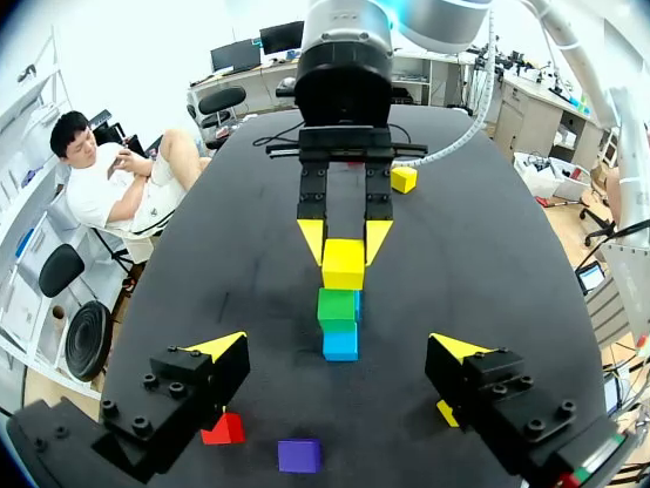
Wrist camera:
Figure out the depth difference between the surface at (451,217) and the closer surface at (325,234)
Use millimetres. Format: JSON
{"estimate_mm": 112}
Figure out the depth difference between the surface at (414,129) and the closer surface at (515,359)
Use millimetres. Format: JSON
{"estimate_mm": 456}
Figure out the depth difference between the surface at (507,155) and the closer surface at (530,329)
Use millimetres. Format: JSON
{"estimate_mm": 1315}
